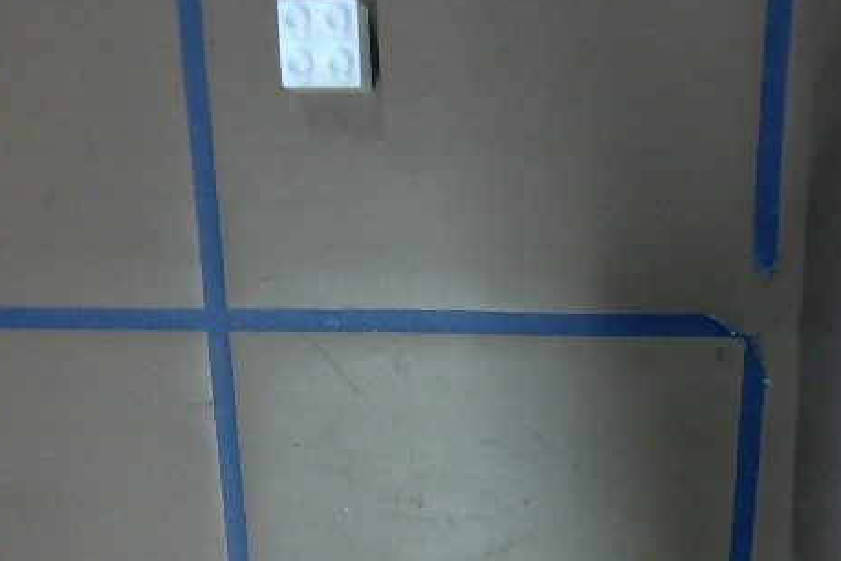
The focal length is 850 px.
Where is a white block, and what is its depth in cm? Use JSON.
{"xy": [325, 39], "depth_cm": 33.3}
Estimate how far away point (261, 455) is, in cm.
40.1
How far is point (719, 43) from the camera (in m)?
0.345
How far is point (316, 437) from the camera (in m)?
0.398
